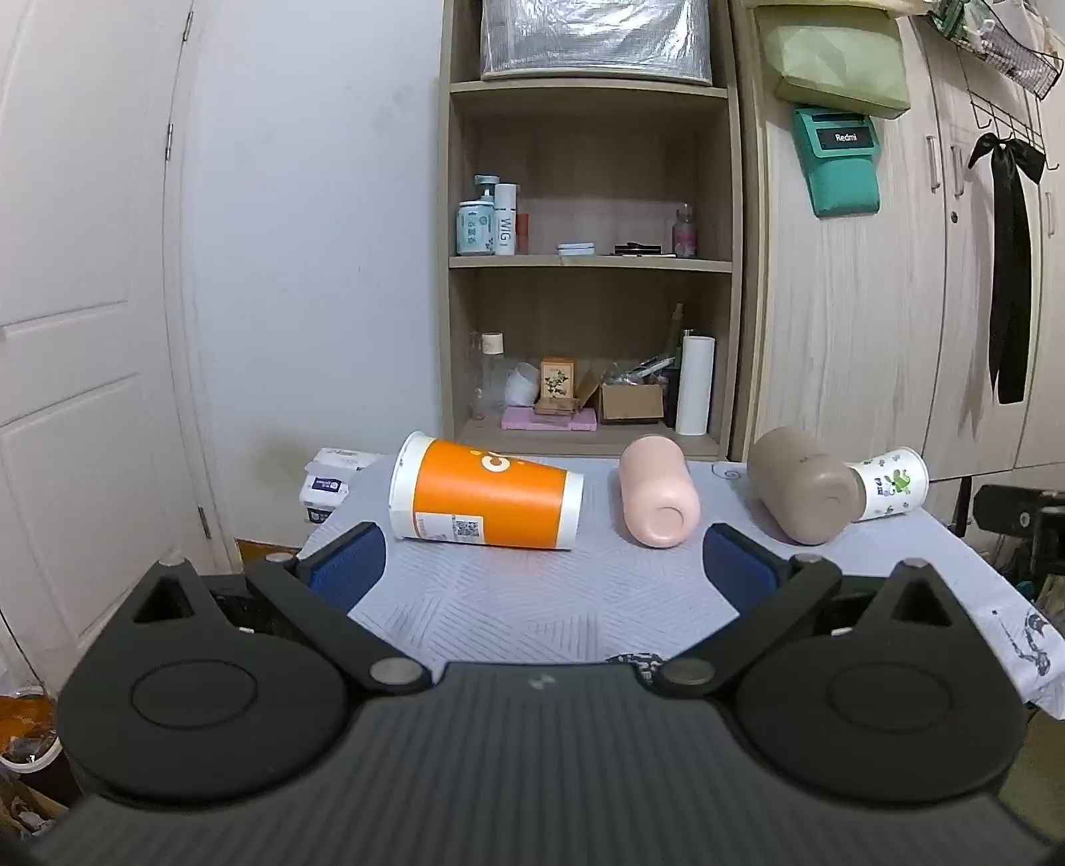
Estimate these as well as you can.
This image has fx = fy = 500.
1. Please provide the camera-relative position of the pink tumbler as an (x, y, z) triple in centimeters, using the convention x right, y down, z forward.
(8.9, 6.5, 35.6)
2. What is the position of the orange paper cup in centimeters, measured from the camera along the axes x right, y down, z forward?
(-6.3, 5.8, 34.7)
